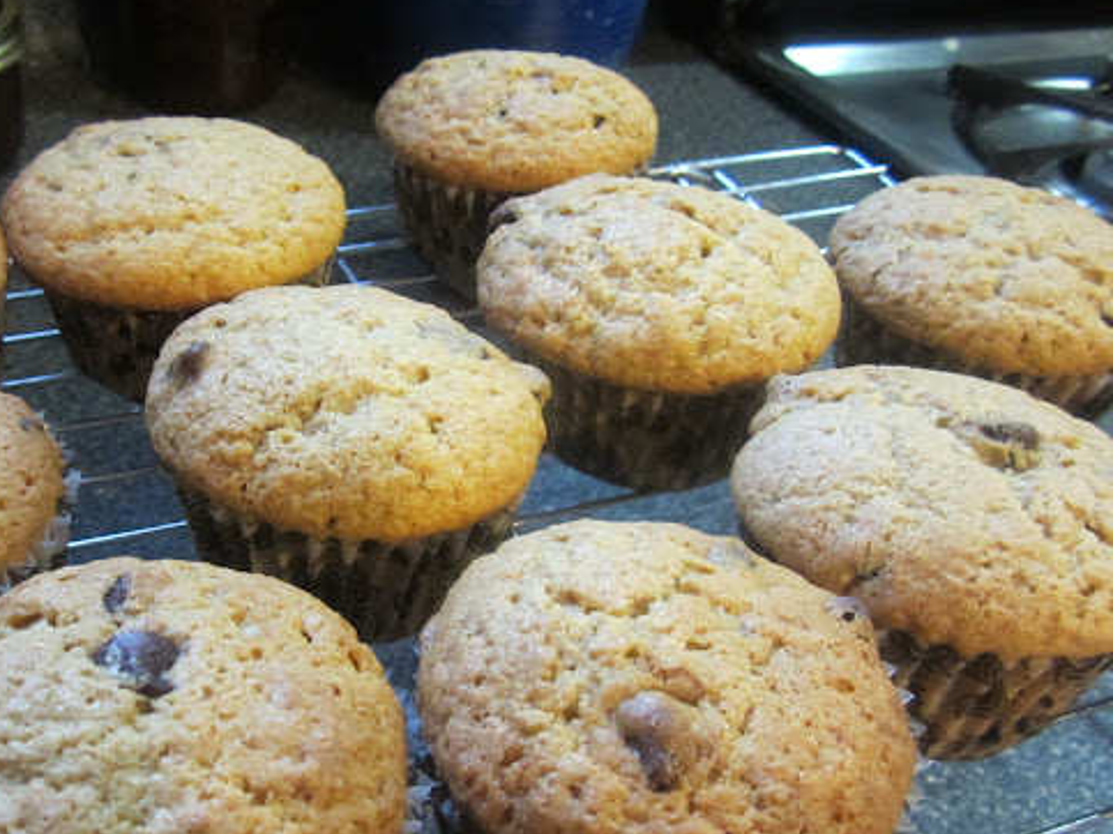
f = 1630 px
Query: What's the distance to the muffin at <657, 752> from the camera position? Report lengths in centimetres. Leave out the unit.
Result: 21.5
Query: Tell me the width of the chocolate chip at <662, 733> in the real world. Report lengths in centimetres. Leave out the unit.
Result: 1.1
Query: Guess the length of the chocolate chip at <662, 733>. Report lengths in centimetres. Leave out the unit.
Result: 1.6
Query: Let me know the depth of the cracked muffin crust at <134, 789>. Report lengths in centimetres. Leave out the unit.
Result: 20.8
